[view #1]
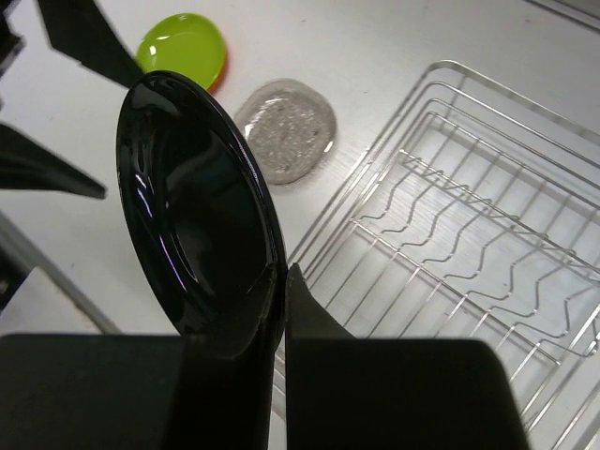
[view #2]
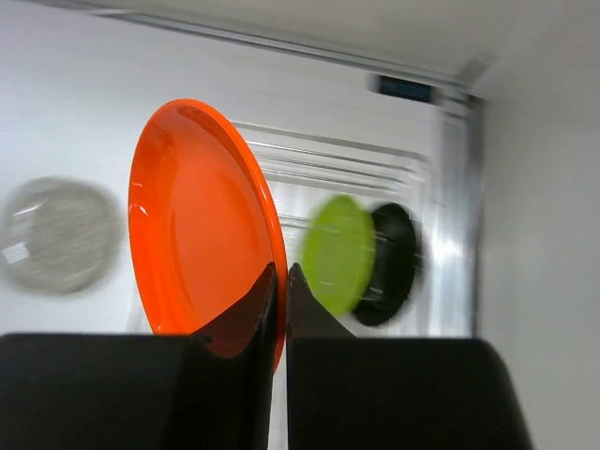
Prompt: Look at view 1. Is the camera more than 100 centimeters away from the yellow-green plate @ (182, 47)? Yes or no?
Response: no

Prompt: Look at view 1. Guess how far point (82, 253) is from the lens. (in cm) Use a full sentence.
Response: The z-distance from the camera to point (82, 253) is 57 centimeters.

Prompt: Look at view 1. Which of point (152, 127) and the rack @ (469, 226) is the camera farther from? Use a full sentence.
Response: Between point (152, 127) and the rack @ (469, 226), the greater distance from the camera belongs to the rack @ (469, 226).

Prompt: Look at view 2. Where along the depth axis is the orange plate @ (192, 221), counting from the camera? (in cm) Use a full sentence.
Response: The distance between the lens and the orange plate @ (192, 221) is 21 centimeters.

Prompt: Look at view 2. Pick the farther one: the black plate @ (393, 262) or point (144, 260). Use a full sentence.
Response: Between the black plate @ (393, 262) and point (144, 260), the greater distance from the camera belongs to the black plate @ (393, 262).

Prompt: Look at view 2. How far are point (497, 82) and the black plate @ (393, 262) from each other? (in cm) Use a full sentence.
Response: The black plate @ (393, 262) lies at a distance from point (497, 82) of about 38 centimeters.

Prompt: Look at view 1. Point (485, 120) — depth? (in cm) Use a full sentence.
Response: The camera sees point (485, 120) at a depth of 47 centimeters.

